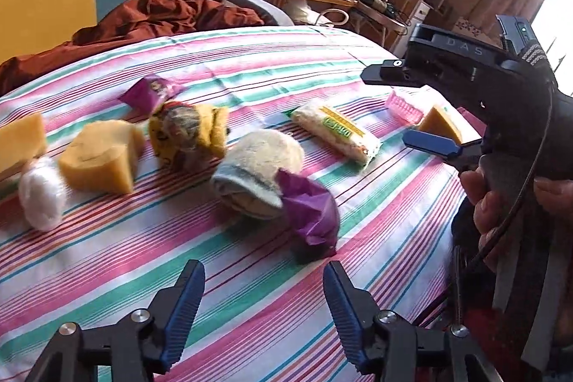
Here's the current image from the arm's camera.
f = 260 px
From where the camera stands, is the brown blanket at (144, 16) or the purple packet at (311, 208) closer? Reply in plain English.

The purple packet is closer.

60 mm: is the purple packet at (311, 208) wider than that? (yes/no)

no

